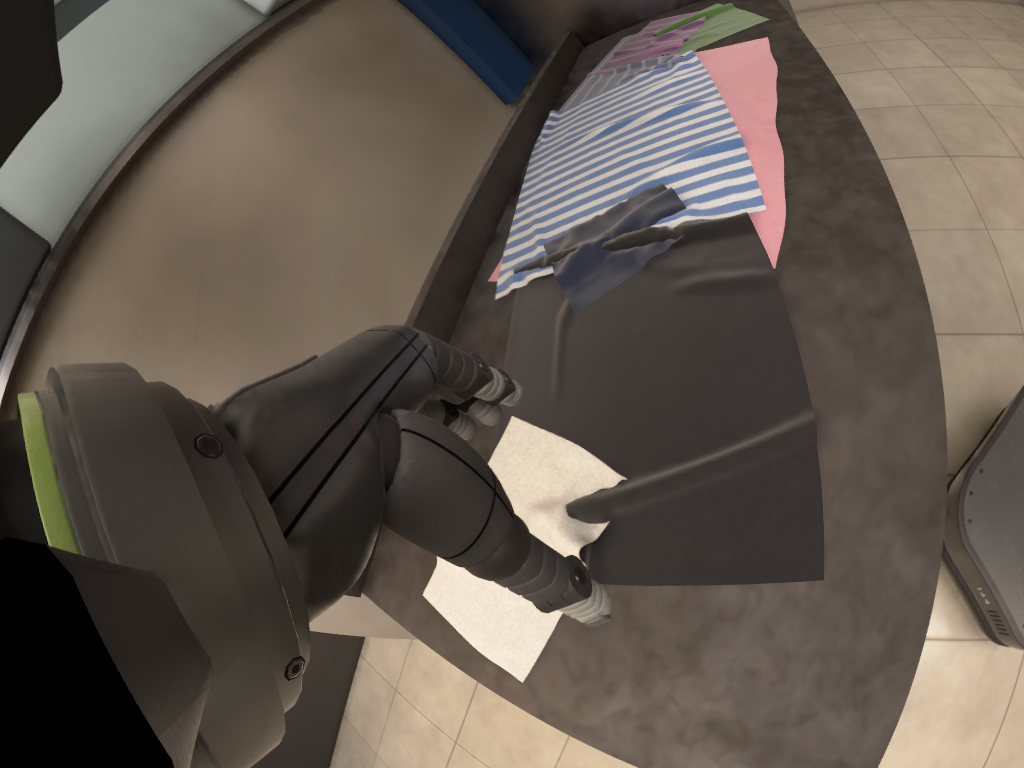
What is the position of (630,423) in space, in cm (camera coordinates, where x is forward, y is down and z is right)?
(40.9, 4.1, 12.3)

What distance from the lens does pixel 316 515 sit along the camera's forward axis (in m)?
0.05

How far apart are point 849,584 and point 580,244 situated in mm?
527

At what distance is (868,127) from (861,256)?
1.53 m

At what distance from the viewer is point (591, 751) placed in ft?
2.54

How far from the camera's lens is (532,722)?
916mm

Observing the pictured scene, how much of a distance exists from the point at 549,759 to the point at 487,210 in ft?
4.76

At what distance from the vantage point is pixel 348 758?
1219 millimetres

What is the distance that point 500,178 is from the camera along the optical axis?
79.4 cm

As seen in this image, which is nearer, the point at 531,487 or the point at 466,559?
the point at 466,559

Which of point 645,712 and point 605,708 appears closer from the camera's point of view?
point 645,712

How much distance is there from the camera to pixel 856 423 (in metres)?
0.26

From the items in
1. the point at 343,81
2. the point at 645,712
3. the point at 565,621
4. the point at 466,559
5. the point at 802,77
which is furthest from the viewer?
the point at 343,81

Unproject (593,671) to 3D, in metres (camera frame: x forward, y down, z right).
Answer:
(0.308, 0.269, 0.076)

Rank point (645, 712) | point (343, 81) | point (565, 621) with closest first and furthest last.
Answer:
point (645, 712) < point (565, 621) < point (343, 81)

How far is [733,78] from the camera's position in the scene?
1.733 ft

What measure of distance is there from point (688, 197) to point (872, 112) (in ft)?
5.24

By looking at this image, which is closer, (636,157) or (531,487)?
(531,487)

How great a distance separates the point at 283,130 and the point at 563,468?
0.92 m

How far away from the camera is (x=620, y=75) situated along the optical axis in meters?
0.79

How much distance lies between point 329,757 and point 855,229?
8.474 ft

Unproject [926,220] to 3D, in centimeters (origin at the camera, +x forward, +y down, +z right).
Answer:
(72.0, -51.6, 130.7)

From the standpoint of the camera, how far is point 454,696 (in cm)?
111.4
